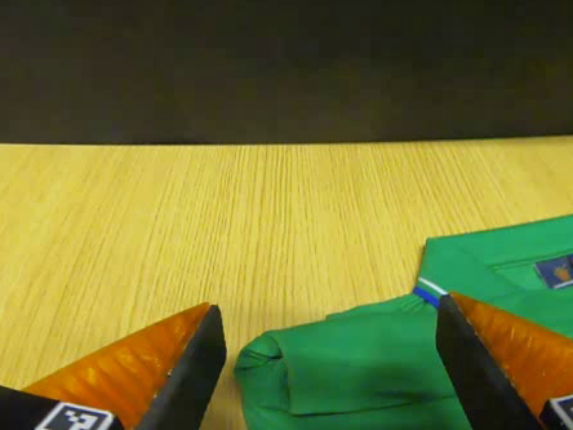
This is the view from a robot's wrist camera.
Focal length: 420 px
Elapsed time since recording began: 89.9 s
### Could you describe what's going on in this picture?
A gripper with orange and black fingers reaches in from the bottom of the view, over a light wood-grain surface. A crumpled or folded piece of green fabric lies in front of it on the right side. Across the top of the picture is a plain dark band.

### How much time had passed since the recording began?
89.9 seconds had passed since the recording began.

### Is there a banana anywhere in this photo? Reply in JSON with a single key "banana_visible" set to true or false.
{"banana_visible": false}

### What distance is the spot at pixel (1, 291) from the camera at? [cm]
25.1 centimetres

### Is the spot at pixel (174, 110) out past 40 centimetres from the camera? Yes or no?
no

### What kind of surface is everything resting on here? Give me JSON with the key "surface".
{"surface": "light wood-grain tabletop"}

